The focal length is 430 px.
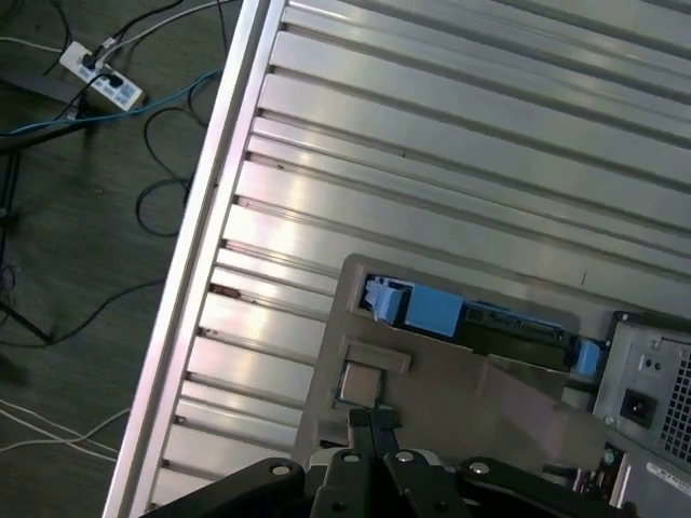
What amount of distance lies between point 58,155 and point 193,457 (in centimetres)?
116.1

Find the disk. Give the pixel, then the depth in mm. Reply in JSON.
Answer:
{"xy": [474, 324], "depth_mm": 224}

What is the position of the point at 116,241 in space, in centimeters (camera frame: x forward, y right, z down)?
(119.9, -63.9, -6.4)

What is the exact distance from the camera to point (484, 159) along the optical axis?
0.38m

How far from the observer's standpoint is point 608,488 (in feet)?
1.10

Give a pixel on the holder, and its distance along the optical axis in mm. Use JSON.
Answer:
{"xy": [474, 394], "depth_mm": 373}

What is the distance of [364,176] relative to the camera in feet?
1.25

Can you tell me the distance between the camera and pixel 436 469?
10.6 centimetres

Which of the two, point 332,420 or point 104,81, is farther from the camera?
point 104,81

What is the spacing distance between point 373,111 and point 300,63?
0.08 m

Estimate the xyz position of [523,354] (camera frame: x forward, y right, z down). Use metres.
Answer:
(0.225, 0.095, 0.048)

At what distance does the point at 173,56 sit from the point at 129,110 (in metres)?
0.20

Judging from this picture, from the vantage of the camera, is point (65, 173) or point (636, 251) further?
point (65, 173)

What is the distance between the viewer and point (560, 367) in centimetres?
22.5

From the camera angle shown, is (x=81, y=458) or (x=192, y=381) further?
(x=81, y=458)

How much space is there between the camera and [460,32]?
1.260ft

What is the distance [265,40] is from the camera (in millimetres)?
376

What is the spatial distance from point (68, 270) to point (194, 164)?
0.46m

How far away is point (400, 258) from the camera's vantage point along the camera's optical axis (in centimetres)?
37.9
